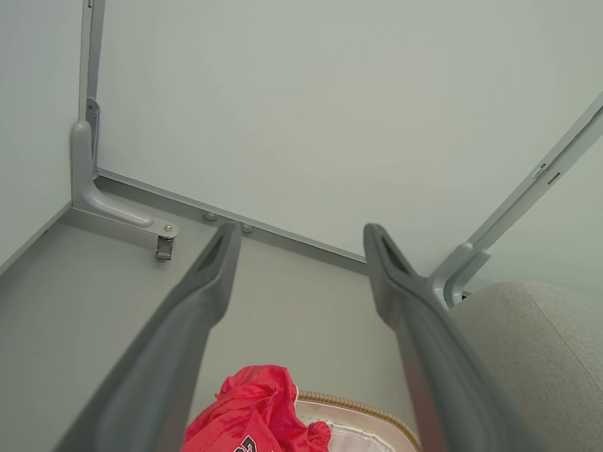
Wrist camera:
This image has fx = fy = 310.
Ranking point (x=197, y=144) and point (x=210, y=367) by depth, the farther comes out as point (x=197, y=144).
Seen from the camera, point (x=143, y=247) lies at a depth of 64 centimeters.
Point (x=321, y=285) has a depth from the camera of 79 centimeters.
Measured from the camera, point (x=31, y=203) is 43 centimeters away.
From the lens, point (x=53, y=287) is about 50 centimeters away.
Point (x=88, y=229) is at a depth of 61 centimeters.
